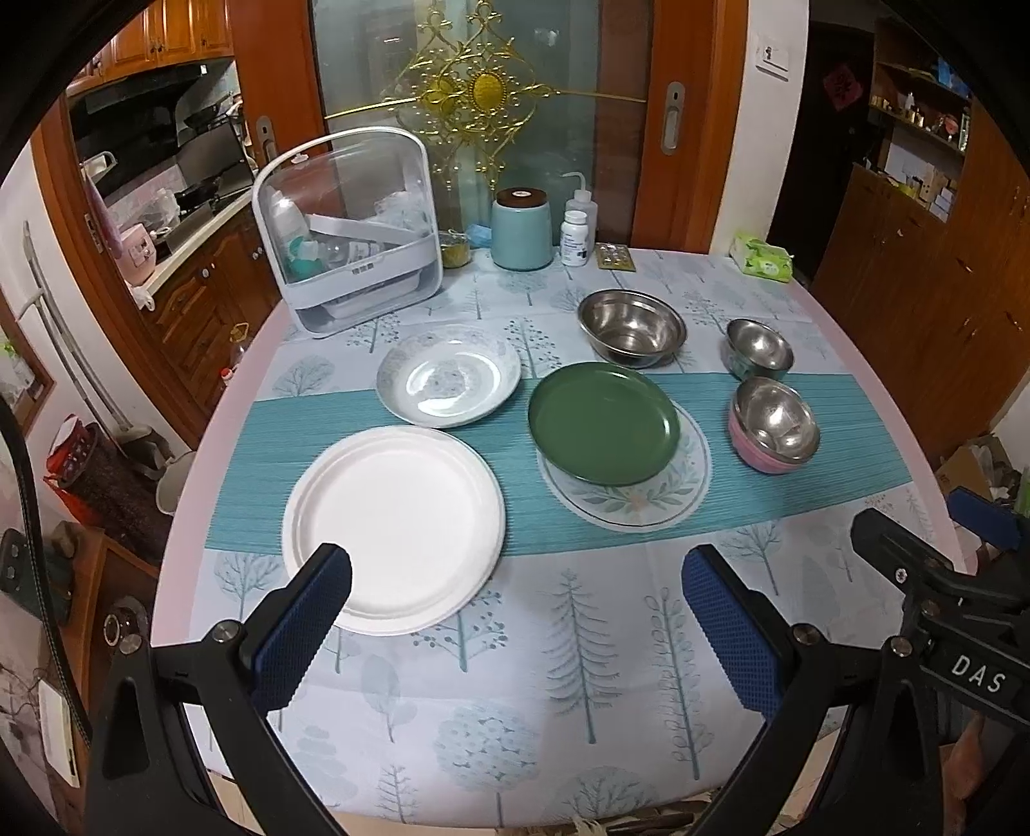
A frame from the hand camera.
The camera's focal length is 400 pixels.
Is the green plate at pixel column 602, row 422 small enough across to fit a 40 centimetres opening?
yes

Does the round leaf-patterned white plate at pixel column 449, row 375 have a width larger than 40 centimetres?
no

dist the green plate at pixel column 602, row 422 to the teal canister at pixel column 520, row 227?
37.7 centimetres

Pick the farther one: the round leaf-patterned white plate at pixel column 449, row 375 or the teal canister.
the teal canister

I'm trying to tell which is farther from the camera, the small steel bowl at pixel column 759, row 352 or the pale patterned plate at pixel column 663, row 500.
the small steel bowl

In this picture, how far from the camera is the green plate at pixel column 602, row 422?
44.4 centimetres

